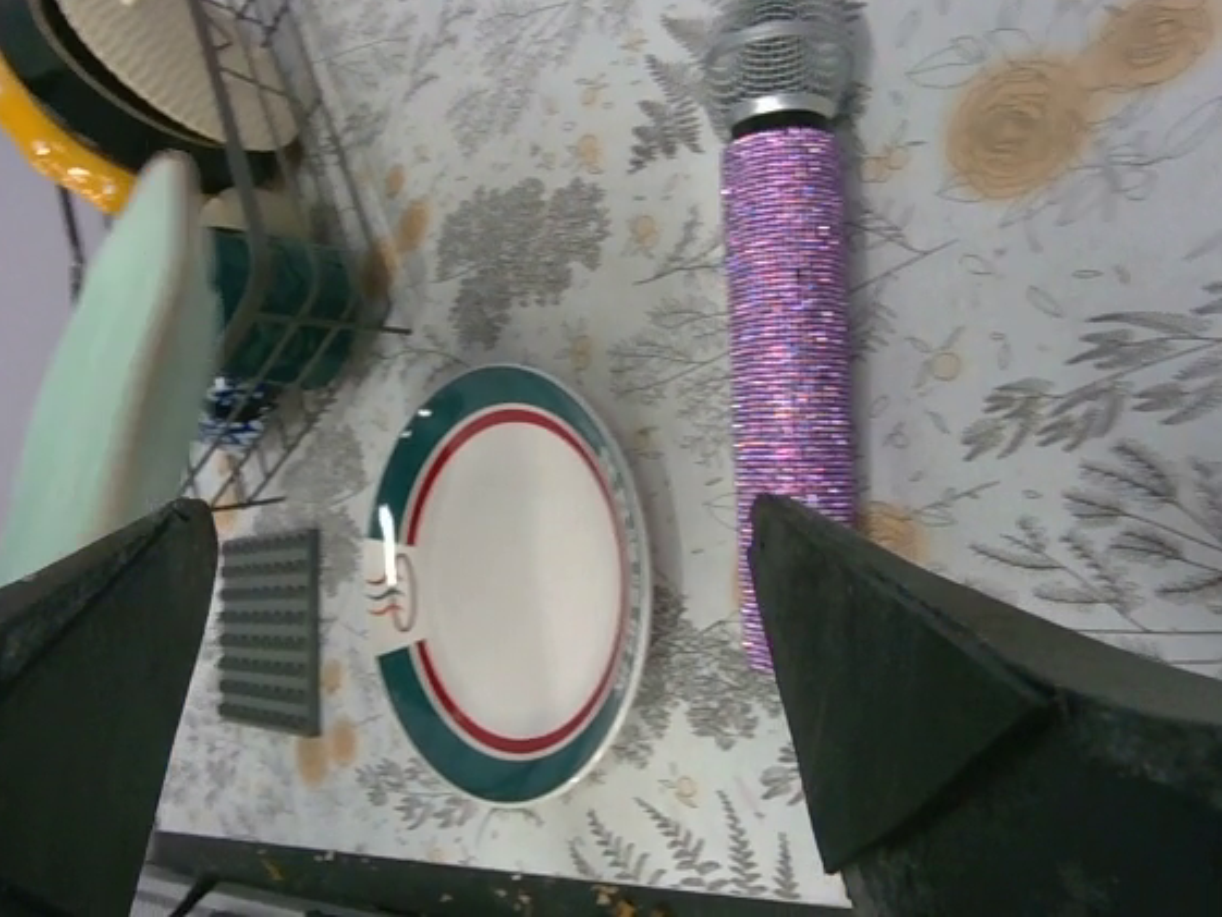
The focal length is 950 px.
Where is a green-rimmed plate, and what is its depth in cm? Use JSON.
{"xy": [506, 567], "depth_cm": 46.0}
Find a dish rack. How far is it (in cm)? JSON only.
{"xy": [319, 170], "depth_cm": 64.6}
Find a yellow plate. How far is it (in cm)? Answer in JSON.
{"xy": [64, 160], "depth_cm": 57.0}
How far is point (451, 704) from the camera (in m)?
0.468
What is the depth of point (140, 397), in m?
0.265
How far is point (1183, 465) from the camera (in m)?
0.253
